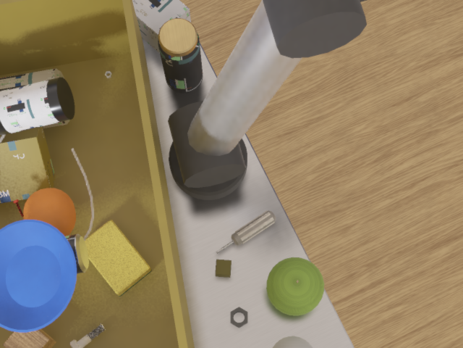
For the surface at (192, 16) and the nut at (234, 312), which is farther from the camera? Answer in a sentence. For the surface at (192, 16) versus the nut at (234, 312), the deeper object is the surface at (192, 16).
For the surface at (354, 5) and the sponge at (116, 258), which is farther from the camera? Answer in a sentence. For the surface at (354, 5) versus the sponge at (116, 258), the deeper object is the sponge at (116, 258).
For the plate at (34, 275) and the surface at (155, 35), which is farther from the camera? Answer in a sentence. For the plate at (34, 275) versus the surface at (155, 35), the deeper object is the surface at (155, 35).
